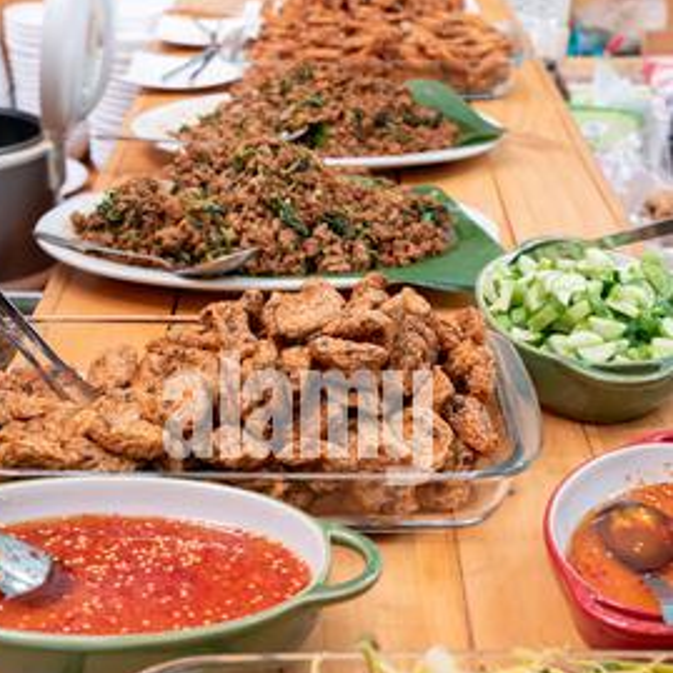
Distance of the serving spoon seen at (151, 256) from the lens?
(A) 0.84m
(B) 1.59m
(C) 3.02m
B

Does the white ceramic plate seen at (168, 278) appear closer to the camera than the rice cooker lid seen at (76, 31) in this picture?
(A) No
(B) Yes
B

Does the spot at pixel (243, 454) lie farther from the camera than the spot at pixel (344, 223)?
(A) No
(B) Yes
A

Does the metal tongs seen at (33, 346) lie beyond 4m of the camera?
(A) No
(B) Yes
A

Please tell me the depth of the fried pork piece seen at (56, 454) as seen from the camera.
(A) 4.10m
(B) 1.28m
(C) 2.29m
(D) 0.72m
B

Need depth of the spot at pixel (276, 481) from the camera.
(A) 1.27m
(B) 2.24m
(C) 0.72m
A

I'd like the distance from the camera to the spot at pixel (351, 384).
(A) 1.32m
(B) 2.55m
A

